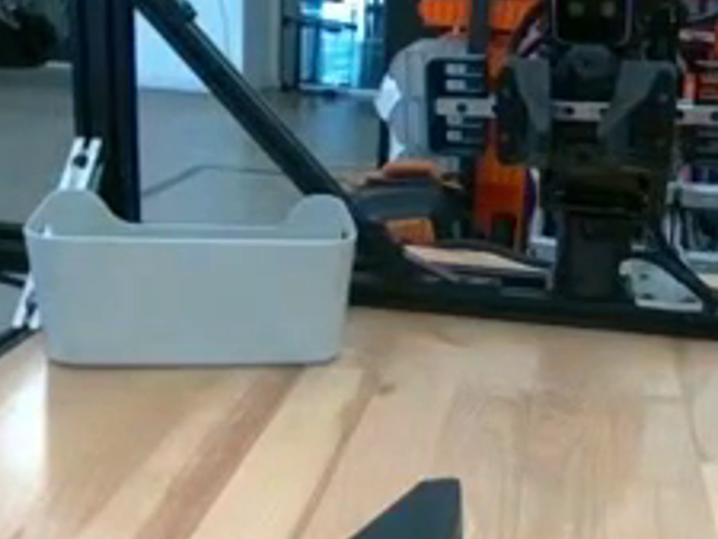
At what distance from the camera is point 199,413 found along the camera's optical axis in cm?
58.3

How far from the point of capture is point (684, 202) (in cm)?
226.7

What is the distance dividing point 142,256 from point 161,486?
0.173m

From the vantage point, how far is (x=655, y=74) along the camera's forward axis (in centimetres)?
53.9

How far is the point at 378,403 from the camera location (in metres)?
0.598

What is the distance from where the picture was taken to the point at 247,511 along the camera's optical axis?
1.564 feet

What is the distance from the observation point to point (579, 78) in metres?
0.576

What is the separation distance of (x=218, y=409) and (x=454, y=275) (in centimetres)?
25.0

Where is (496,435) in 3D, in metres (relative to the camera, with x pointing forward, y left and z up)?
(0.563, -0.077, -0.092)

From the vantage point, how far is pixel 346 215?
0.717 m

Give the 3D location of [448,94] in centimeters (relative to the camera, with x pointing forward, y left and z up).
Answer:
(60.5, -5.4, 10.1)

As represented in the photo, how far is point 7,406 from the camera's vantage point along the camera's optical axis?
0.582 m

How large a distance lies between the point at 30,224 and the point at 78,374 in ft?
0.331

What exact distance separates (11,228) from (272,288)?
32.1 cm

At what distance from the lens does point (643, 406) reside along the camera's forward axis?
1.975ft

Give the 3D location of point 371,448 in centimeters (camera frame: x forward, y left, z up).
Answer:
(54.2, -0.8, -9.5)
